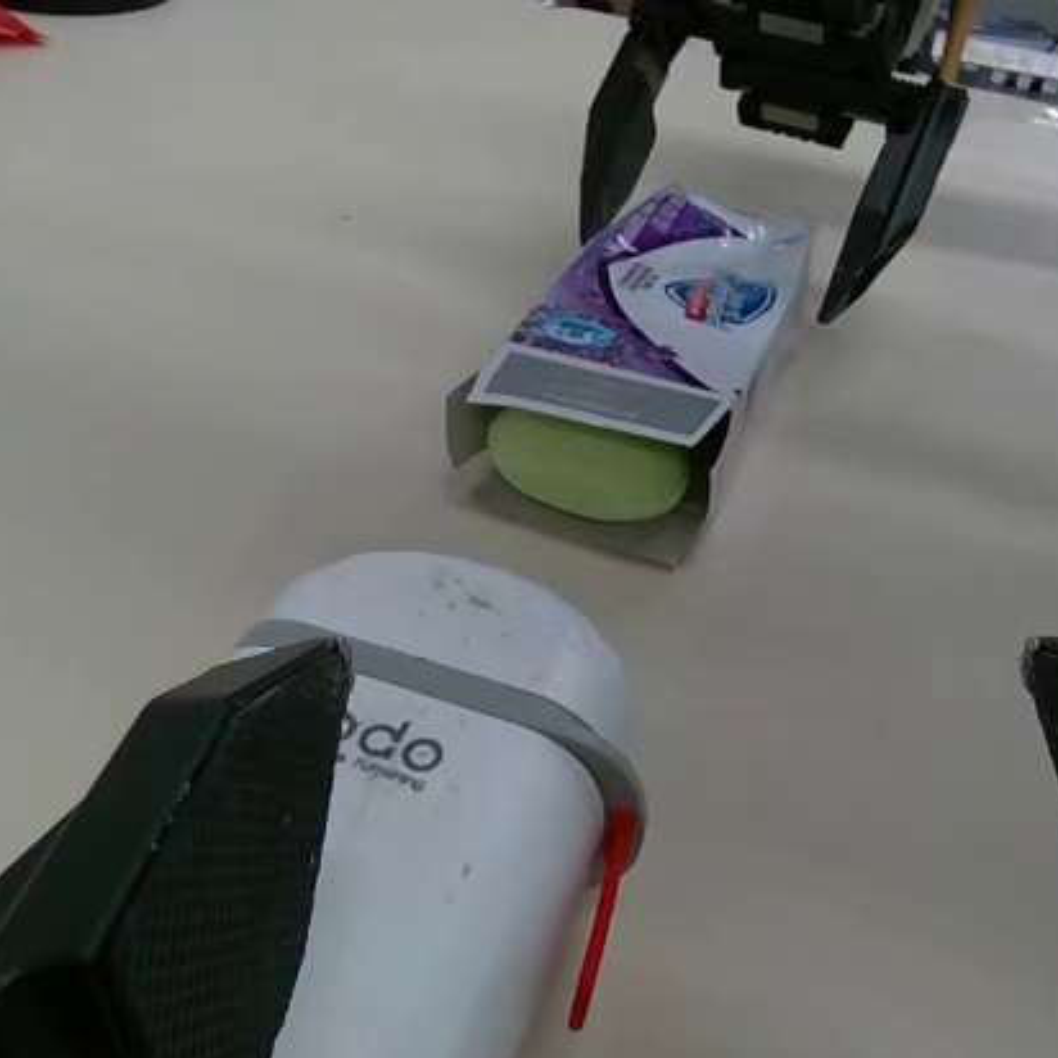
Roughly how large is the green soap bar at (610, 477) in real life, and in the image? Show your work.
Real span ≈ 5.0 cm
Edges: (487, 447), (684, 496)
Span in the image = √((684 − 487)² + (496 − 447)²) = 203 px
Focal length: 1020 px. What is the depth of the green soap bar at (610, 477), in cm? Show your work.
Distance from the camera = focal length × real span / span in the image = 1020 × 5.0 / 203 = 25.1 cm
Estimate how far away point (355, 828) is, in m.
0.13
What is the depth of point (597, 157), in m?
0.32
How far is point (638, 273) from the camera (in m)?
0.28
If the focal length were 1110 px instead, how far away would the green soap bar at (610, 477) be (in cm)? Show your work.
Distance from the camera = focal length × real span / span in the image = 1110 × 5.0 / 203 = 27.3 cm
